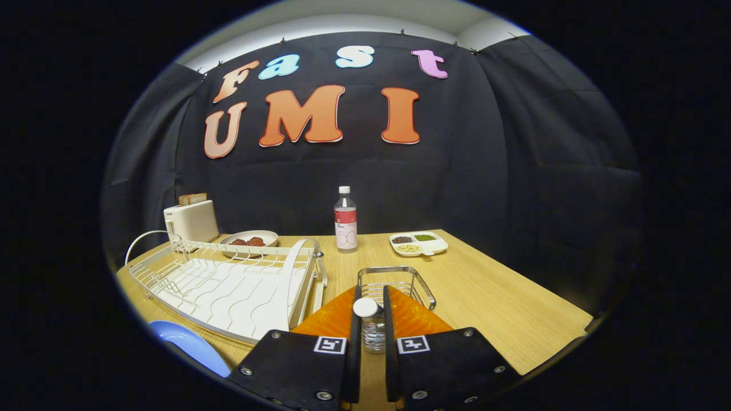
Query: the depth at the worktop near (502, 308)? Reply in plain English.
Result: Looking through the camera, the worktop near (502, 308) is about 19.4 centimeters away.
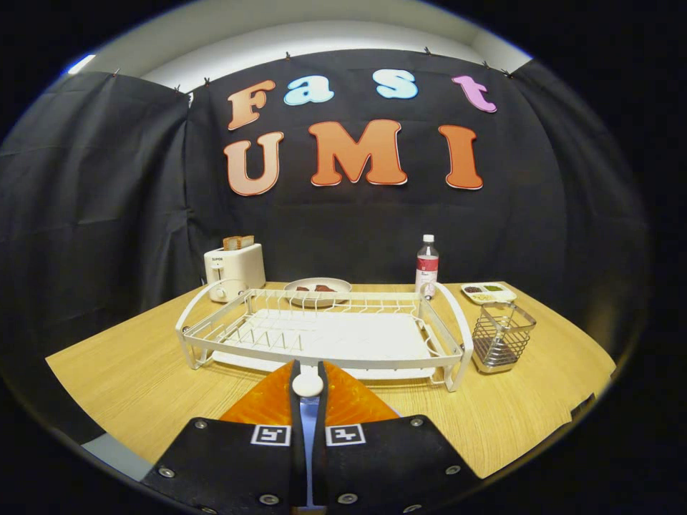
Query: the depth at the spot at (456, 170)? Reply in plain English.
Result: Looking through the camera, the spot at (456, 170) is about 74.6 centimeters away.
